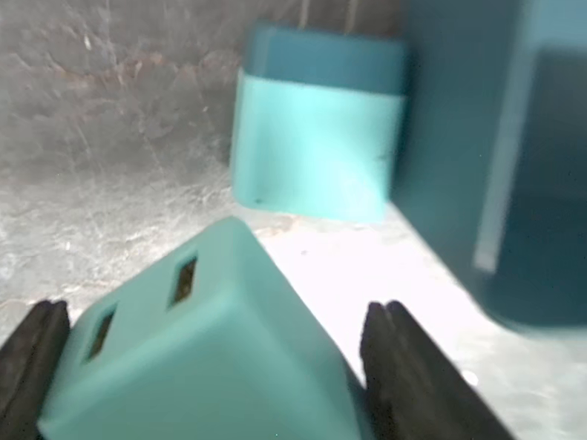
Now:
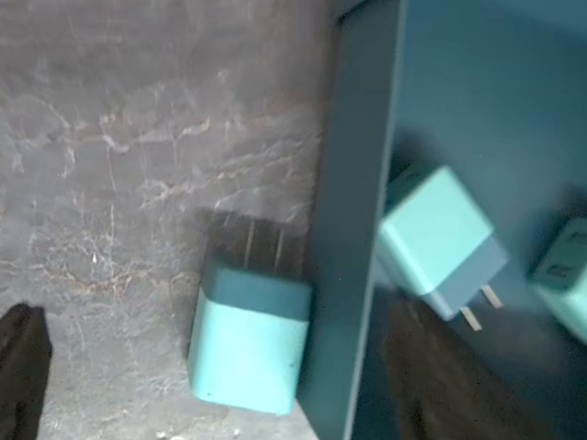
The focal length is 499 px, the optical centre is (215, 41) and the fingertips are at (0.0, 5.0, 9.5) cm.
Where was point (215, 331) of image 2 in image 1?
[265, 121]
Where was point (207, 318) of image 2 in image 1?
[252, 106]
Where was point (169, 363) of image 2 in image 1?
[207, 167]
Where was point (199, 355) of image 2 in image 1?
[244, 153]
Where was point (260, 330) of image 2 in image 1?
[330, 115]
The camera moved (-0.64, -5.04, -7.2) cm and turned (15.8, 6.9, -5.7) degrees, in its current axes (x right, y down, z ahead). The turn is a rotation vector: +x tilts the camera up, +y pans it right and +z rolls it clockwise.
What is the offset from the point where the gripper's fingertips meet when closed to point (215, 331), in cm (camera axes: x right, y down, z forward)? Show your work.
Same point in image 1: (265, 121)
Lens distortion: small, but non-square pixels can throw off triangulation
Depth ≈ 18.7 cm
Right of the camera ≈ 0.0 cm
Down from the camera ≈ 10.2 cm
From the fingertips = (right, down, depth) - fingertips = (0.0, 10.2, 18.7) - (0.0, 5.0, 9.5) = (0.0, 5.2, 9.2) cm
Is that point where the fingertips would close? no
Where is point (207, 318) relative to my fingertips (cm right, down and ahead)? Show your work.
Same point in image 1: (252, 106)
Lens distortion: small, but non-square pixels can throw off triangulation
Depth ≈ 18.9 cm
Right of the camera ≈ -0.3 cm
Down from the camera ≈ 9.8 cm
From the fingertips = (right, down, depth) - fingertips = (-0.3, 9.8, 18.9) - (0.0, 5.0, 9.5) = (-0.3, 4.8, 9.4) cm
Is that point where the fingertips would close? no
